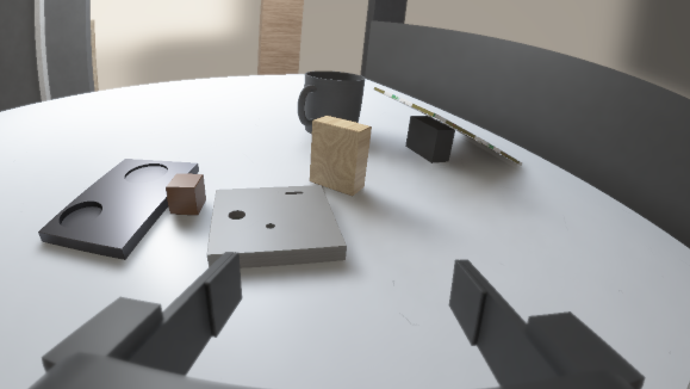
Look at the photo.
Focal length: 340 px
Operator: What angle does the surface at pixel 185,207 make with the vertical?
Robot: approximately 0 deg
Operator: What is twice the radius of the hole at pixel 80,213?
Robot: approximately 0.04 metres
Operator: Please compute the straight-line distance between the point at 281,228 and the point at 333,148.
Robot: approximately 0.10 metres
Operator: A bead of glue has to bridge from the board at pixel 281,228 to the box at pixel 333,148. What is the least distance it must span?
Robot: approximately 0.02 metres
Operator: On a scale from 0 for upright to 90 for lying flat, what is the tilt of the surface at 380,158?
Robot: approximately 90 deg
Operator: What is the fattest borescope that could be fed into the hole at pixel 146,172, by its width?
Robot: approximately 0.05 metres
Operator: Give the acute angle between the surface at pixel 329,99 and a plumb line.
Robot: approximately 2 deg
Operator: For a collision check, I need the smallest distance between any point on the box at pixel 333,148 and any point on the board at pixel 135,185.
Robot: approximately 0.12 metres
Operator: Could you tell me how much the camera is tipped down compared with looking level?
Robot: approximately 28 deg
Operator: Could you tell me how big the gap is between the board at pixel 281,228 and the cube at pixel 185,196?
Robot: approximately 0.01 metres
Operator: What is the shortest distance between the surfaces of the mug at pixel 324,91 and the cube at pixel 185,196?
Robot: approximately 0.19 metres
